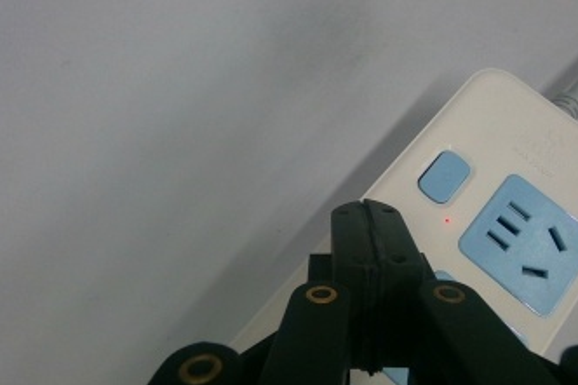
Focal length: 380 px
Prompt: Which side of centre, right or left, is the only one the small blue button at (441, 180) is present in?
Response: Right

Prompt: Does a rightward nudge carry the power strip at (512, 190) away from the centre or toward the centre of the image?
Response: Away from the centre

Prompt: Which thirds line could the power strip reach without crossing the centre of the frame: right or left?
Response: Right

